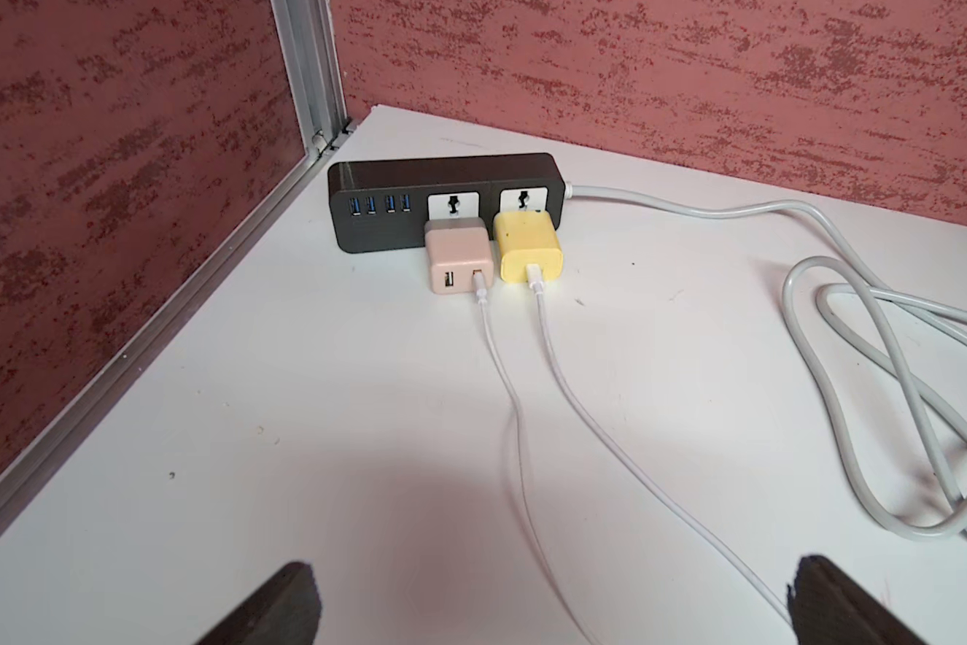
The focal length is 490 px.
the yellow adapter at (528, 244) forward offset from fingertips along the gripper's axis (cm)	25
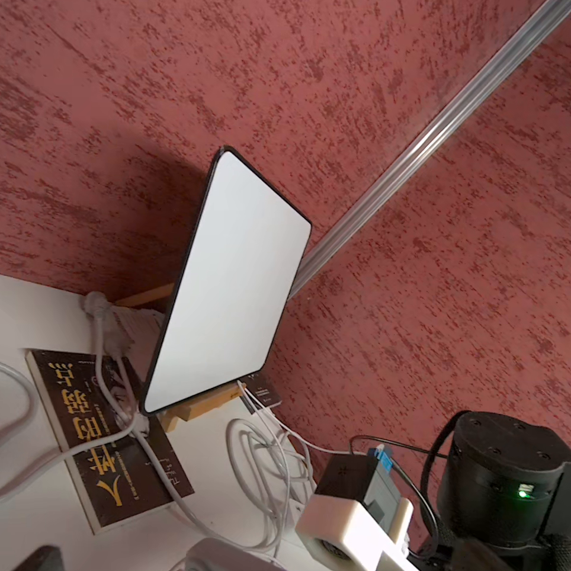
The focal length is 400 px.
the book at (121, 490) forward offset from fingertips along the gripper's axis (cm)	24
